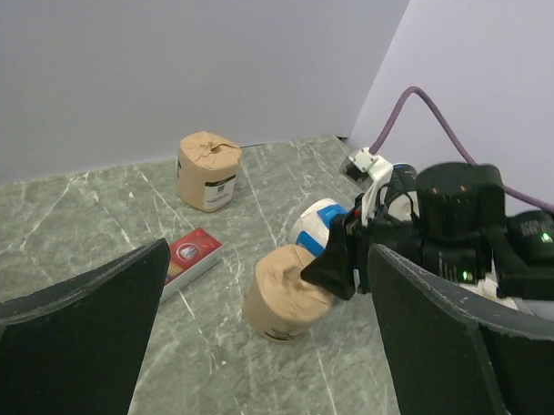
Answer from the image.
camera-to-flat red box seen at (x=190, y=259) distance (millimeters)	544
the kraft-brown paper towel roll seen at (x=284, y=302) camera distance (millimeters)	444
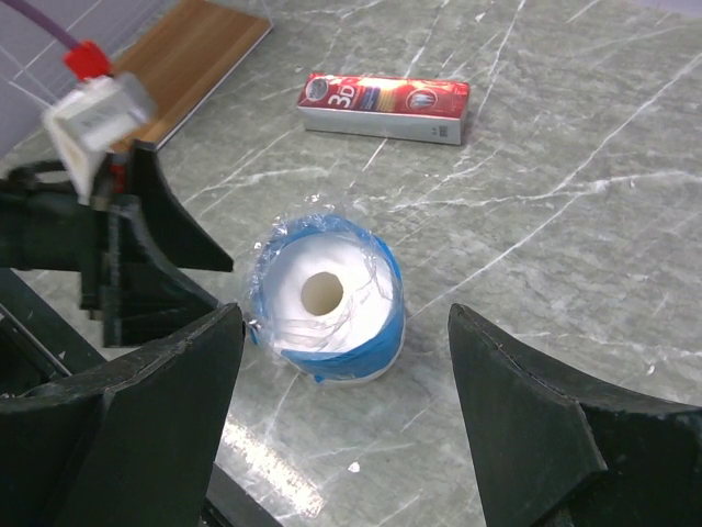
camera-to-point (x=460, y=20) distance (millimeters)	576
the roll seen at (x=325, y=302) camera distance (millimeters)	326
